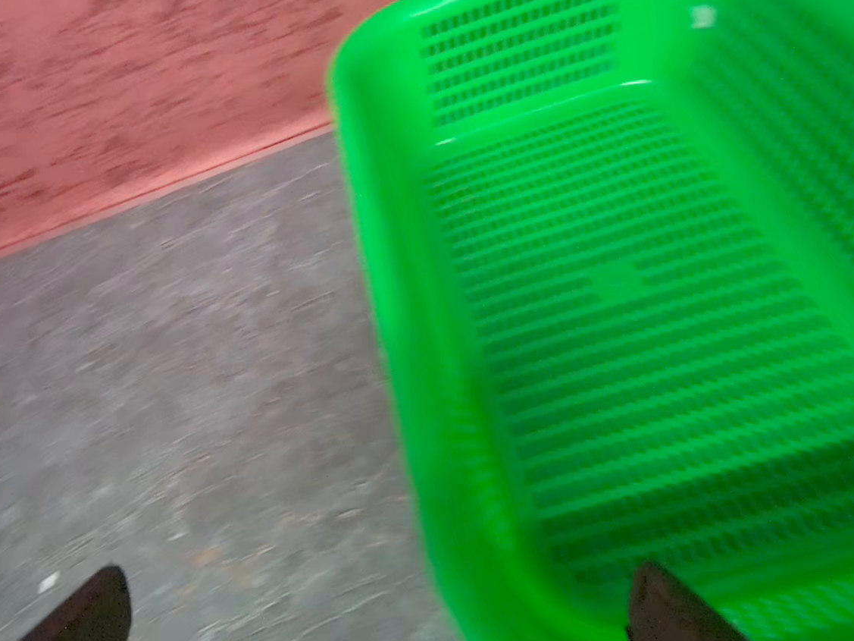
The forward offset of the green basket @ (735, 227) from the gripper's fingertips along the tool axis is 22.6 cm.
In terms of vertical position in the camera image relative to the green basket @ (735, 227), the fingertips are further down.
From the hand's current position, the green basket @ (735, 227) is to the right.
